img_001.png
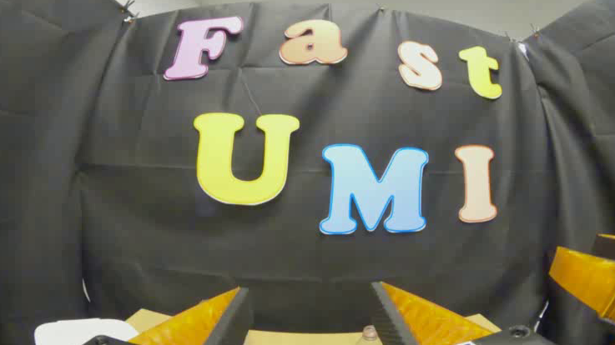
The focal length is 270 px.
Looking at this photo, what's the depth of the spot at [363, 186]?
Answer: 0.838 meters
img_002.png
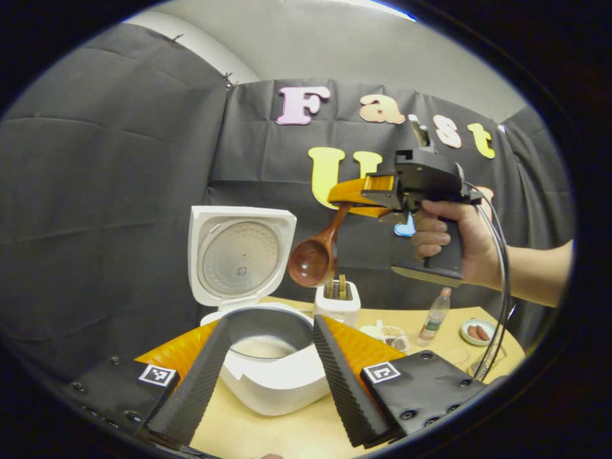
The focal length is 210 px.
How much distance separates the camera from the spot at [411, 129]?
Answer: 0.889 meters
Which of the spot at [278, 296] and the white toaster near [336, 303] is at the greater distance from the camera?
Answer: the spot at [278, 296]
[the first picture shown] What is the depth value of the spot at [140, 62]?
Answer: 0.894 meters
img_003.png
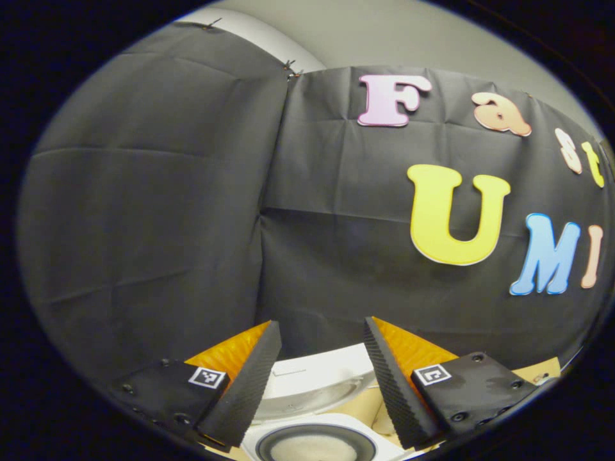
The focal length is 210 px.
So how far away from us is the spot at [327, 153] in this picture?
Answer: 0.709 meters
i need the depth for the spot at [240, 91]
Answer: 0.582 meters
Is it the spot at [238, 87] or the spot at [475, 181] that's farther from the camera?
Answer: the spot at [238, 87]
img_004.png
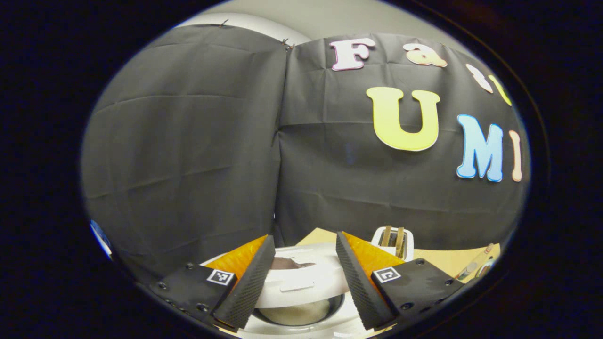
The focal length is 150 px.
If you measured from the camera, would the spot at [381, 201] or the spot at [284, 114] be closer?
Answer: the spot at [381, 201]
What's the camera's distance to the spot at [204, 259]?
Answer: 0.460 meters
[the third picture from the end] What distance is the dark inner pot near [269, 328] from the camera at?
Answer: 0.484 meters
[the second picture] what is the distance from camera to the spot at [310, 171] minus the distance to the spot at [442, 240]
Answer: 0.777 meters
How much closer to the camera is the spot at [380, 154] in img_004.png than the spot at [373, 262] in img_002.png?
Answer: 0.419 meters
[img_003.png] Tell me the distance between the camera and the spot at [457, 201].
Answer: 0.519 meters
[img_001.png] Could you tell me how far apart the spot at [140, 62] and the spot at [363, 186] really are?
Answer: 1.081 meters
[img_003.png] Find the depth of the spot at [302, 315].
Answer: 0.747 meters
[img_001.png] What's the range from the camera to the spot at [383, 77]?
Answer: 0.877 meters
